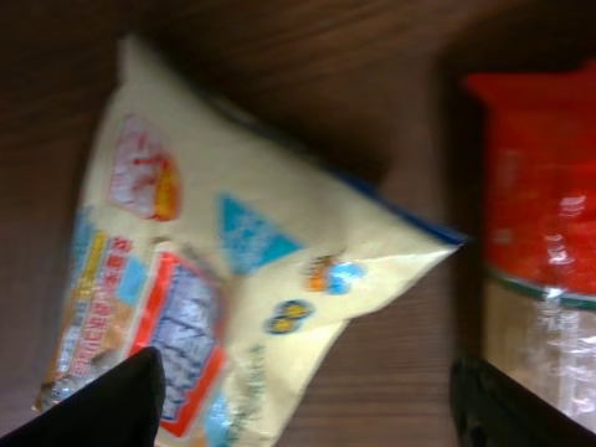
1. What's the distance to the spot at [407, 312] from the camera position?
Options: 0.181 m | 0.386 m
0.181 m
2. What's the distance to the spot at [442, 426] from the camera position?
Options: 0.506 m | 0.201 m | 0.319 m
0.201 m
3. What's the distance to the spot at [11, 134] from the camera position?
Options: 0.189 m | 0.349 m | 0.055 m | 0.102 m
0.189 m
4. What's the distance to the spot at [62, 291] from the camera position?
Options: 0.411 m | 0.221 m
0.221 m
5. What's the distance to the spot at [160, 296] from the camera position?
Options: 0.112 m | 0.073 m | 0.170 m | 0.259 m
0.170 m
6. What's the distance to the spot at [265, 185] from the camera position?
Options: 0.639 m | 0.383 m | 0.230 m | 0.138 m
0.138 m
